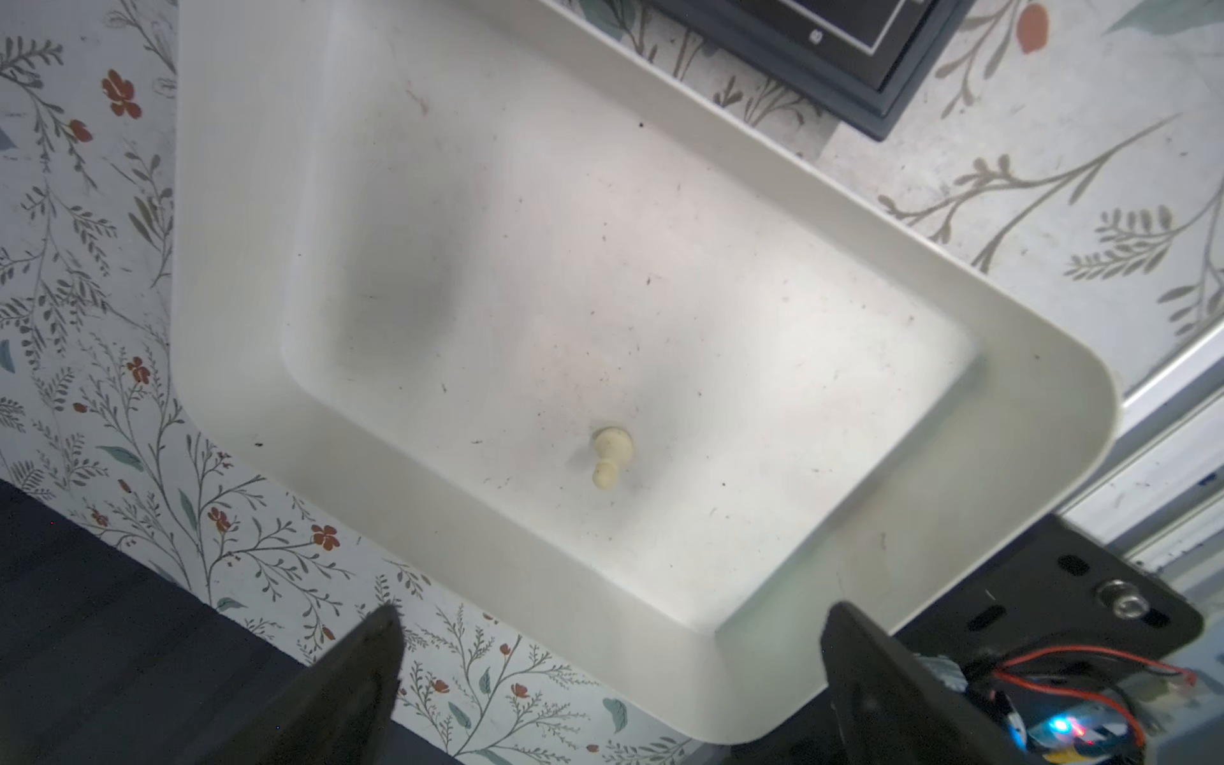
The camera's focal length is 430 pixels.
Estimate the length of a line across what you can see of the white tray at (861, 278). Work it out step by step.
Actual size ~ 27.0 cm
Edges: (180, 93), (953, 585)
Size in pixels = sqrt((953 - 180)**2 + (585 - 93)**2) = 916 px
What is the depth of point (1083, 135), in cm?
12.0
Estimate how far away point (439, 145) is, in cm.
15.3
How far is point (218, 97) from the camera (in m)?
0.13
